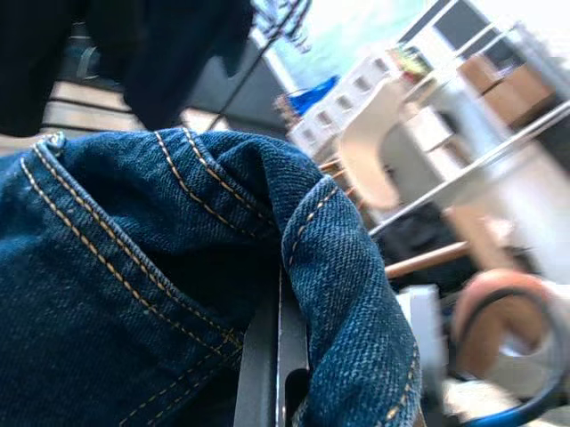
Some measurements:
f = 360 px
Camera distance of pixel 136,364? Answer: Approx. 9.3 cm.
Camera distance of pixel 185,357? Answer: Approx. 9.6 cm.
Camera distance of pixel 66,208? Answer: Approx. 9.1 cm.
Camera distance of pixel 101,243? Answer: Approx. 8.9 cm.
